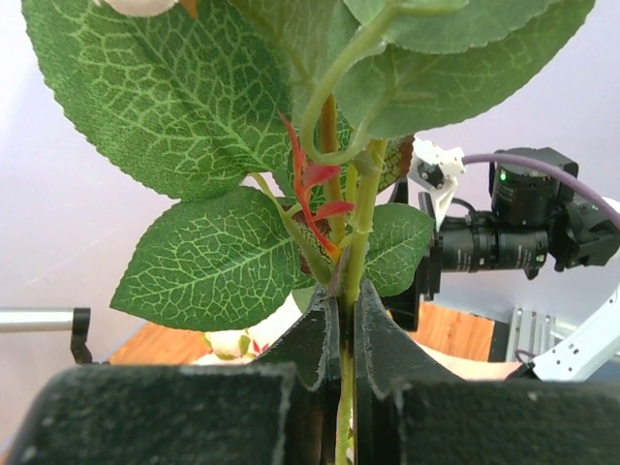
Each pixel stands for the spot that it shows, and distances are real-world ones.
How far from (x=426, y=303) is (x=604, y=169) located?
0.454m

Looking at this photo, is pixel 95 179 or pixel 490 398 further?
pixel 95 179

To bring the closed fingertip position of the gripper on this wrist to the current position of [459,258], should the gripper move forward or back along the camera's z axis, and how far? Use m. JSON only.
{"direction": "forward", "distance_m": 0.248}

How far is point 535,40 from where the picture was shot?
0.247 feet

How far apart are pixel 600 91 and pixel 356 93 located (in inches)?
28.99

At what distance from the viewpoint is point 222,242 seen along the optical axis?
0.118m

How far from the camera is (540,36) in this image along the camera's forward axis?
0.245 feet

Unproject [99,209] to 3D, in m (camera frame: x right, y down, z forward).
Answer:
(-0.374, -0.040, 0.787)

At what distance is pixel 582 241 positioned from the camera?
0.378 meters

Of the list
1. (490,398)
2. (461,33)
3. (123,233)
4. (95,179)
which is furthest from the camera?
(123,233)

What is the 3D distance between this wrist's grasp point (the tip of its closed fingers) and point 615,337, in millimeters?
575

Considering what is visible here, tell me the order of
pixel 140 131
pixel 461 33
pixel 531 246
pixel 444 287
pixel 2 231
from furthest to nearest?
pixel 444 287
pixel 2 231
pixel 531 246
pixel 140 131
pixel 461 33

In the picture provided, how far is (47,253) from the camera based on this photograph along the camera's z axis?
28.37 inches

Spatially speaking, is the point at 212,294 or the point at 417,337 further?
the point at 417,337

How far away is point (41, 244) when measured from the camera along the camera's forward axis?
0.709 metres

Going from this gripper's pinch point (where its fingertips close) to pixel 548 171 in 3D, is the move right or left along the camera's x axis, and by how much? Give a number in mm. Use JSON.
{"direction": "right", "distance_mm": 192}

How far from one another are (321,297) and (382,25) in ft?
0.238

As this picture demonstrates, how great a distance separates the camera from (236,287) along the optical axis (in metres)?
0.120

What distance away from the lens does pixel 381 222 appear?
14.4 centimetres

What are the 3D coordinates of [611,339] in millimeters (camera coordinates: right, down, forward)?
(418, 149, 535)

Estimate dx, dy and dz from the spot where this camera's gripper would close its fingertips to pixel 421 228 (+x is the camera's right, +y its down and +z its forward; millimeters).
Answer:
(27, -20, 1)

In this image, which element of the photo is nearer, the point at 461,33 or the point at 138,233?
the point at 461,33

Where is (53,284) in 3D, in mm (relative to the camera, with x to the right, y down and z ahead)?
(-427, 87, 742)

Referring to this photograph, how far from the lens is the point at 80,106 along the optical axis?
9.9 cm

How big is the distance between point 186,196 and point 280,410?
89mm

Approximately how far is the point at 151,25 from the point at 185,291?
64 millimetres
